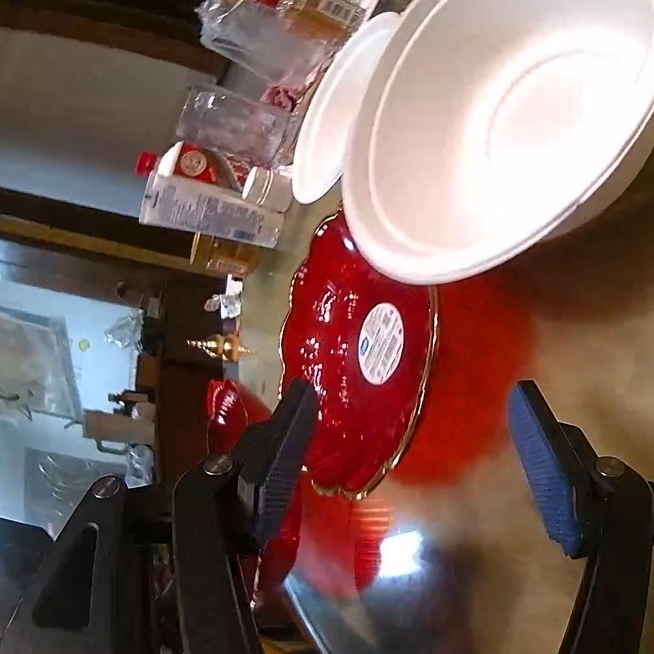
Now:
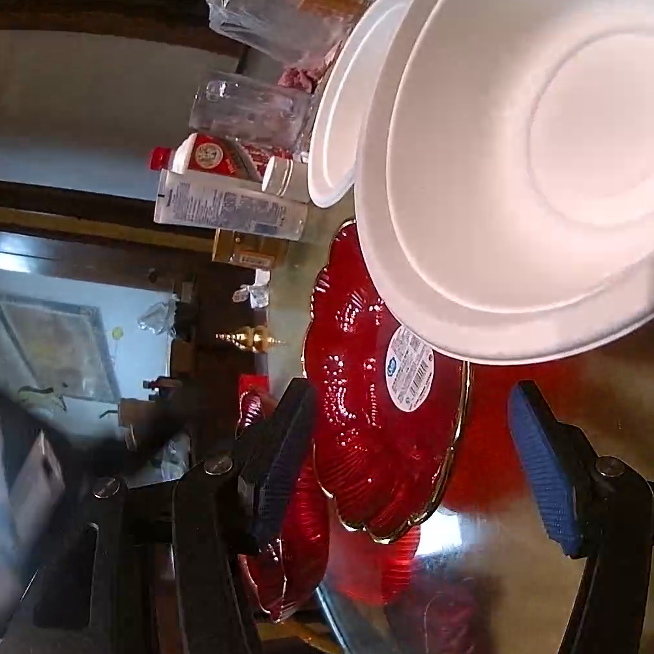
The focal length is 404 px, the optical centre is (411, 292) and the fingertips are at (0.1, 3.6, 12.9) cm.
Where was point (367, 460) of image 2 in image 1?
[340, 433]
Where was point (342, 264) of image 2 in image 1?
[320, 257]
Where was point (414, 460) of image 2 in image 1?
[383, 426]
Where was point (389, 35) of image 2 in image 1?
[374, 56]
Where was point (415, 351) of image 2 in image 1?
[386, 328]
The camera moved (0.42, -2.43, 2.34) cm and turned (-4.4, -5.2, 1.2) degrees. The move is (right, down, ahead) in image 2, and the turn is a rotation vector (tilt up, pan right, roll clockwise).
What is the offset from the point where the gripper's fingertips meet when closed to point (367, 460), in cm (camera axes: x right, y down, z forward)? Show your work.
Same point in image 1: (340, 433)
Lens distortion: small
Without the rotation = (340, 433) rotated by (4.4, 5.2, -1.2) degrees = (381, 399)
Shift in y = 399 - 460 = -61 px
Pixels from centre = 399 - 292 = 107 px
Depth = (focal length * move down - pixels from centre * move ahead) / shift = (404 * (-2.43) - 107 * 2.34) / (-61) = (-981.72 - 250.38) / (-61) = -1232.1 / (-61) = 20.2 cm
Right of the camera: about -2.3 cm
Down from the camera: about 9.0 cm
From the fingertips = (right, down, depth) - fingertips = (-2.3, 9.0, 20.2) - (0.1, 3.6, 12.9) = (-2.4, 5.4, 7.3) cm
Between the fingers? no
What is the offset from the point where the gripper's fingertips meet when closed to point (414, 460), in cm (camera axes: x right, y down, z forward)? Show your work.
Same point in image 1: (383, 426)
Lens distortion: small
Without the rotation = (383, 426) rotated by (4.4, 5.2, -1.2) degrees = (422, 392)
Shift in y = 392 - 460 = -68 px
Pixels from centre = 392 - 292 = 100 px
Depth = (focal length * move down - pixels from centre * move ahead) / shift = (404 * (-2.43) - 100 * 2.34) / (-68) = (-981.72 - 234) / (-68) = -1215.72 / (-68) = 17.9 cm
Right of the camera: about 0.2 cm
Down from the camera: about 8.0 cm
From the fingertips = (right, down, depth) - fingertips = (0.2, 8.0, 17.9) - (0.1, 3.6, 12.9) = (0.1, 4.4, 5.0) cm
Between the fingers? no
